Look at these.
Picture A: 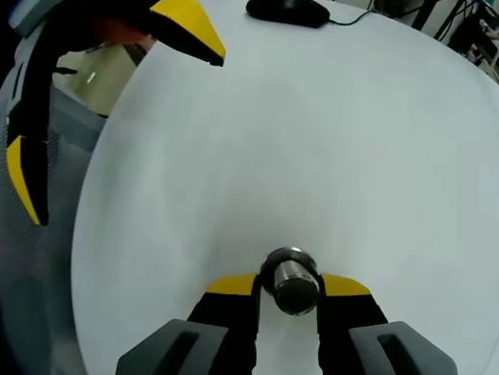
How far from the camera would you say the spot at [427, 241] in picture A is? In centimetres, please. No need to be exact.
12 cm
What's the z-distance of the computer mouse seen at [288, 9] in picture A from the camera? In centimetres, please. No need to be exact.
19 cm
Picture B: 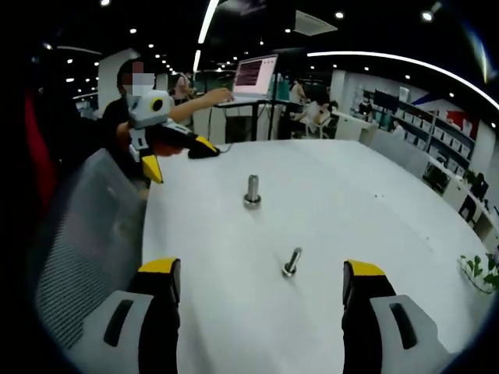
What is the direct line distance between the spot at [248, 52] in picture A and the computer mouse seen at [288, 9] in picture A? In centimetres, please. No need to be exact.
9 cm
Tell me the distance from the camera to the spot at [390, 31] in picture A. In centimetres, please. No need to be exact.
19 cm
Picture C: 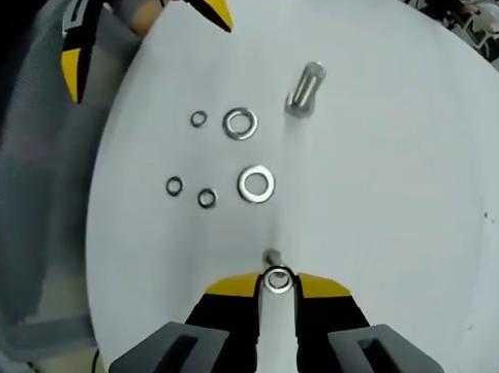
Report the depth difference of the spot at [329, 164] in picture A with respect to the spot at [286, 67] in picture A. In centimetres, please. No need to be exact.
-3 cm
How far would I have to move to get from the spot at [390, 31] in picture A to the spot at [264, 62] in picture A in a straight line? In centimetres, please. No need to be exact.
22 cm
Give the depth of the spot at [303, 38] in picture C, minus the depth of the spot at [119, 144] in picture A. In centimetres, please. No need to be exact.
5 cm
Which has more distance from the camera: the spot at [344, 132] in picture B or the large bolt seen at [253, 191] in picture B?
the spot at [344, 132] in picture B
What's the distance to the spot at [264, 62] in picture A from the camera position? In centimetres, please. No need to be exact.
19 cm
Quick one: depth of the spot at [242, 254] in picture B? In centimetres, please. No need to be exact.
24 cm
